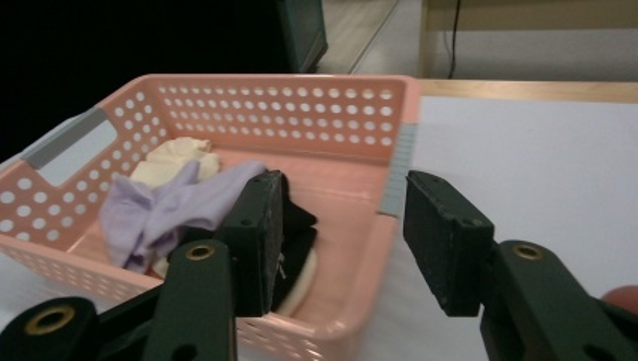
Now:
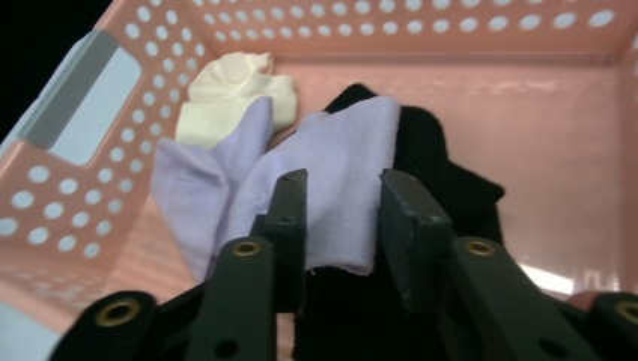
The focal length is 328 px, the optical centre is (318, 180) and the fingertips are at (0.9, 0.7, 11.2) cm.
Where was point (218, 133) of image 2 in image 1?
[158, 182]
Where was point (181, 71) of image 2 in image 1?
[145, 142]
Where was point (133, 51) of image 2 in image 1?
[115, 124]
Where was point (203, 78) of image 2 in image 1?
[160, 150]
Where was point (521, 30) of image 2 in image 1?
[351, 143]
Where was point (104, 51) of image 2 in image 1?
[96, 120]
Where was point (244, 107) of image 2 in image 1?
[181, 167]
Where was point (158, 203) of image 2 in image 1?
[101, 225]
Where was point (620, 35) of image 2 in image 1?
[392, 151]
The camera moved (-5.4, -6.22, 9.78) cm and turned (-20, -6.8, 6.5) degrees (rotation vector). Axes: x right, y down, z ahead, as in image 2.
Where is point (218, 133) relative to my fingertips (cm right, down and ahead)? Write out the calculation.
Match in image 1: (158, 182)
Lens distortion: small
Without the rotation = (158, 182) rotated by (20, 6.8, -6.5) degrees = (192, 83)
Parallax in y = 83 − 133 = -50 px
Pixels from centre = 83 − 180 = -97 px
Depth = (focal length × move down − pixels from centre × move ahead) / parallax = (328 × (-6.22) − (-97) × 9.78) / (-50) = (-2040.16 − (-948.66)) / (-50) = -1091.5 / (-50) = 21.8 cm
Right of the camera = (x − centre x) × depth / focal length = (218 − 318) × 21.8 / 328 = -6.6 cm
Down from the camera = (y − centre y) × depth / focal length = (133 − 180) × 21.8 / 328 = -3.1 cm
From the fingertips = (right, down, depth) − fingertips = (-6.6, -3.1, 21.8) − (0.9, 0.7, 11.2) = (-7.5, -3.8, 10.6) cm
Would closing now pinch that exact spot? no
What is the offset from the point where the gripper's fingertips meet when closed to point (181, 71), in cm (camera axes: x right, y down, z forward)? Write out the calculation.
Match in image 1: (145, 142)
Lens distortion: small
Without the rotation = (145, 142) rotated by (20, 6.8, -6.5) degrees = (169, 42)
Parallax in y = 42 − 71 = -29 px
Pixels from centre = 42 − 180 = -138 px
Depth = (focal length × move down − pixels from centre × move ahead) / parallax = (328 × (-6.22) − (-138) × 9.78) / (-29) = (-2040.16 − (-1349.64)) / (-29) = -690.52 / (-29) = 23.8 cm
Right of the camera = (x − centre x) × depth / focal length = (181 − 318) × 23.8 / 328 = -9.9 cm
Down from the camera = (y − centre y) × depth / focal length = (71 − 180) × 23.8 / 328 = -7.9 cm
From the fingertips = (right, down, depth) − fingertips = (-9.9, -7.9, 23.8) − (0.9, 0.7, 11.2) = (-10.8, -8.6, 12.6) cm
Would closing now pinch that exact spot? no
